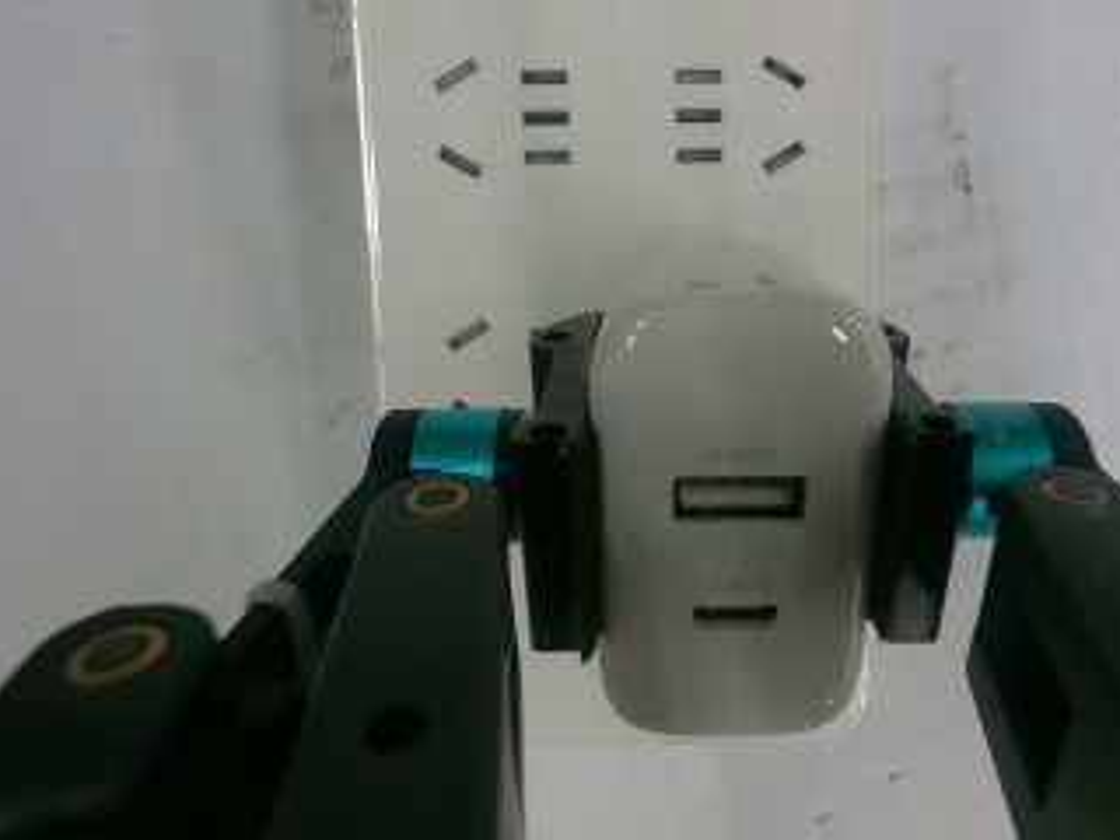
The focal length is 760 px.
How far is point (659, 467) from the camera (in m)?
0.085
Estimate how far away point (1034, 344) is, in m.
0.164
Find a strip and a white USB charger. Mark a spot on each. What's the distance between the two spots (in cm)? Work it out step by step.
Strip: at (610, 173), depth ≈ 12.7 cm
White USB charger: at (736, 526), depth ≈ 8.6 cm
Gap across the image ≈ 5.6 cm
Depth gap = 12.7 - 8.6 = 4.1 cm
Straight-line distance = √(gap across the image² + depth gap²) = √(5.6² + 4.1²) = 6.9 cm
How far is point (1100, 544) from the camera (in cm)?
6.6
